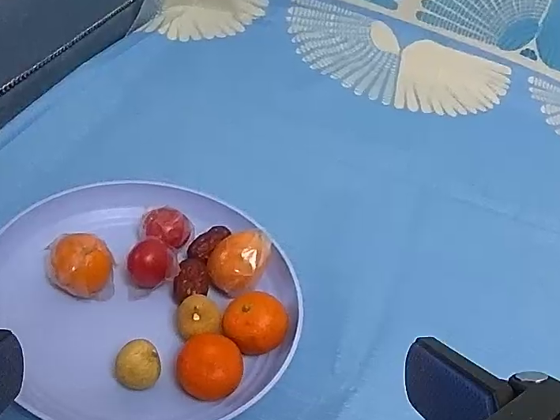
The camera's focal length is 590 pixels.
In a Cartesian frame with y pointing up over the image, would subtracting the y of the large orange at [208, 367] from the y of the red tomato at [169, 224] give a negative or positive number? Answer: Positive.
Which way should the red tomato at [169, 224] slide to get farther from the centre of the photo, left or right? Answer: Left.
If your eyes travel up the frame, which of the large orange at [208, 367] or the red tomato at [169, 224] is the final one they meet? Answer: The red tomato.
